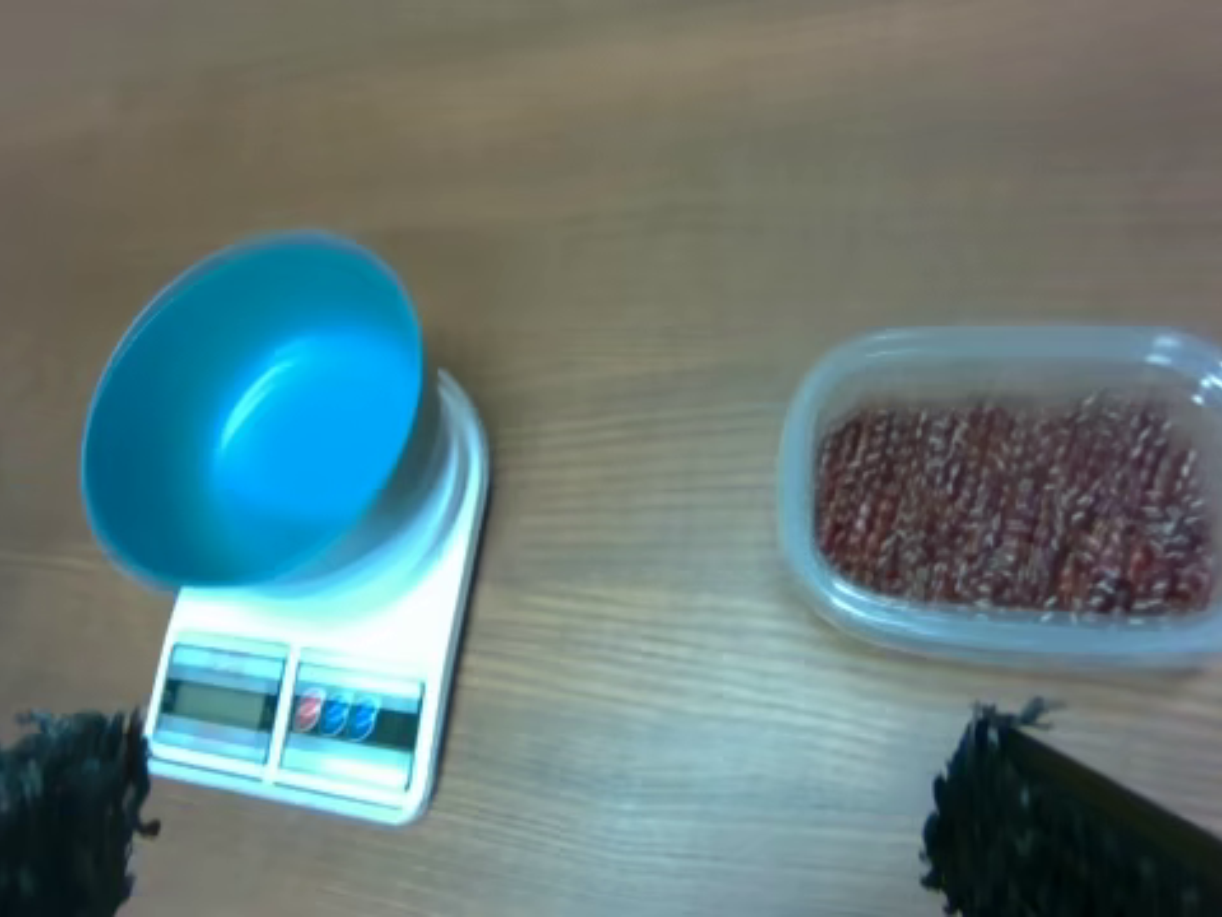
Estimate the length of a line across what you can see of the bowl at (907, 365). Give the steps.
Physical size ~ 12.6 cm
Edges: (1039, 327), (1039, 666)
Apparent size = 666 - 327 = 339 px
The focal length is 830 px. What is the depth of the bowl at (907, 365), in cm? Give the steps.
Depth = focal length * physical size / apparent size = 830 * 12.6 / 339 = 30.8 cm
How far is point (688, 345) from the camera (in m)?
0.426
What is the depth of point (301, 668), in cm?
39.1
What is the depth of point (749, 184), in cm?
45.5
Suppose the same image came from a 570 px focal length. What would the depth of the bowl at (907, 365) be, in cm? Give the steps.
Depth = focal length * physical size / apparent size = 570 * 12.6 / 339 = 21.2 cm
